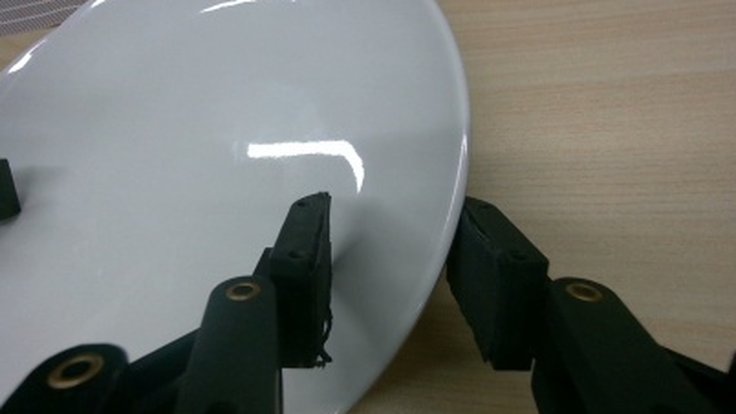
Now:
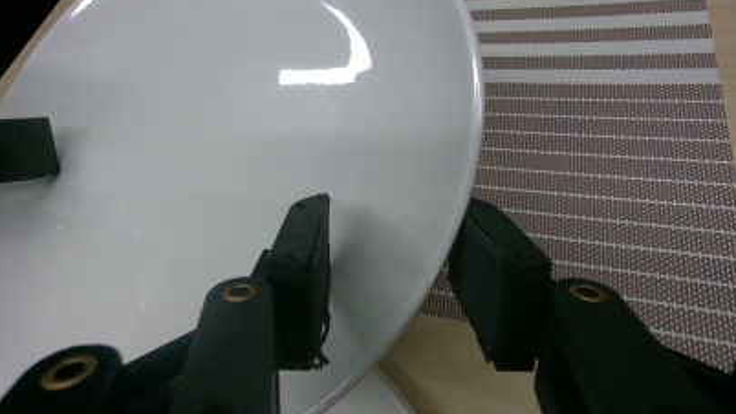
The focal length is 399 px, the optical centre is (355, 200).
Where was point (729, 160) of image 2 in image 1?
out of view
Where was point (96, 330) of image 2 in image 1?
out of view
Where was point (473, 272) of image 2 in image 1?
on the gripper
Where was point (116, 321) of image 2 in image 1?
out of view
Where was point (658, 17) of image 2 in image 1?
out of view
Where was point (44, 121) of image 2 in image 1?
moved
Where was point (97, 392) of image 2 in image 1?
on the gripper
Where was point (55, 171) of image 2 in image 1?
moved
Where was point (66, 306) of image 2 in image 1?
out of view
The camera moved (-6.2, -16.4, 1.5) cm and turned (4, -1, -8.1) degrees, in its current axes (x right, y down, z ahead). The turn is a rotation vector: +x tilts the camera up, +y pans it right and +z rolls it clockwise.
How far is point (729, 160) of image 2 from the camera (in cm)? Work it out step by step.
Match in image 1: out of view, so can't triangulate
Depth: about 19.9 cm
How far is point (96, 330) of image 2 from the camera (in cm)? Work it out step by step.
Match in image 1: out of view, so can't triangulate
Depth: about 12.2 cm
